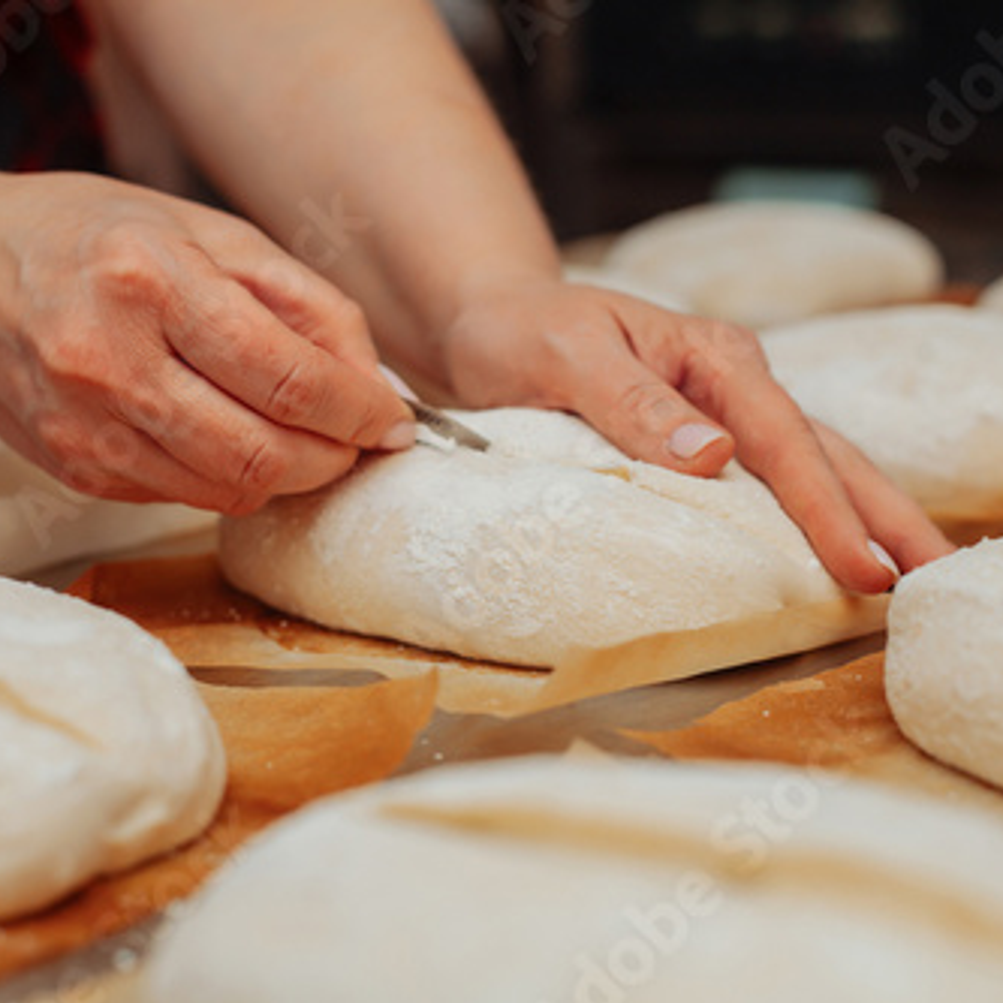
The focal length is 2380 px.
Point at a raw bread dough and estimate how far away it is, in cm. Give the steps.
Position in the image: (522, 549)
Opposite edges: (221, 543), (811, 549)
Size in pixels = sqrt((811 - 221)^2 + (549 - 543)^2) = 590 px
True size: about 20.0 cm
Depth = focal length * true size / size in pixels = 2380 * 20.0 / 590 = 80.7 cm
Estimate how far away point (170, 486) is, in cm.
81.4
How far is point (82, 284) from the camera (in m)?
0.769
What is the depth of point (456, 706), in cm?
76.4
